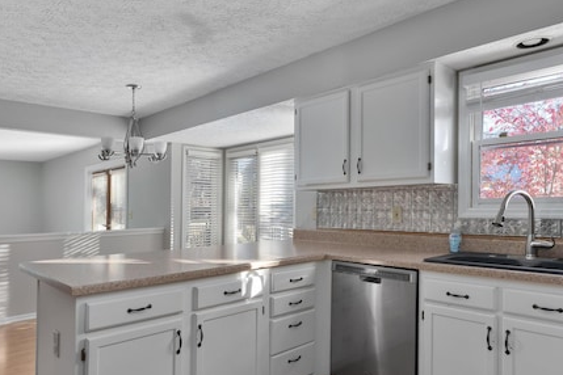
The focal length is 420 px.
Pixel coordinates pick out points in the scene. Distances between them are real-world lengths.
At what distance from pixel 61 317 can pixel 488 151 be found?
2.65m

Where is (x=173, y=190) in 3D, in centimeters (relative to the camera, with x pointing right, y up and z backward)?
(-143, -6, -560)

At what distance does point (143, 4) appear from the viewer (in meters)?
2.66

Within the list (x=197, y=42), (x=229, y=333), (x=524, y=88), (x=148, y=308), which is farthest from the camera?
(x=197, y=42)

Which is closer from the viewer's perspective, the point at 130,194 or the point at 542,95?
the point at 542,95

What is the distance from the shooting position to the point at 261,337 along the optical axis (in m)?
2.40

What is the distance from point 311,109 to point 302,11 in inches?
31.8

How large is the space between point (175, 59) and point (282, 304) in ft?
7.34

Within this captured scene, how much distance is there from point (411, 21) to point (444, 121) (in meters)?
0.70

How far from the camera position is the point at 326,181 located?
3.26 metres

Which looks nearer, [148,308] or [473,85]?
[148,308]

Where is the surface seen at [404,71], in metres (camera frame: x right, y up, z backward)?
(0.80, 0.75, -2.81)

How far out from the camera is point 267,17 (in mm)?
2851

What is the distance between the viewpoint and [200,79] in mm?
4093

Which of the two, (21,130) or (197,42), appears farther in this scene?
(21,130)

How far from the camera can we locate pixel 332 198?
3713 millimetres

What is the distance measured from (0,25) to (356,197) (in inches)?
111

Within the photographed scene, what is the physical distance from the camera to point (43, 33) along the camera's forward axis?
304 cm

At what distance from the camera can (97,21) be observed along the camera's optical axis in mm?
2876

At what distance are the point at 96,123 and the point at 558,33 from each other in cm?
486

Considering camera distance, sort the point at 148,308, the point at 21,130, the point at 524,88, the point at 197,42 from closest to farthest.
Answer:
the point at 148,308 < the point at 524,88 < the point at 197,42 < the point at 21,130

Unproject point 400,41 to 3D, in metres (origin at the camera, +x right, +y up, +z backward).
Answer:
(0.80, 0.97, -2.92)

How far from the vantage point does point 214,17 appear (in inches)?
112
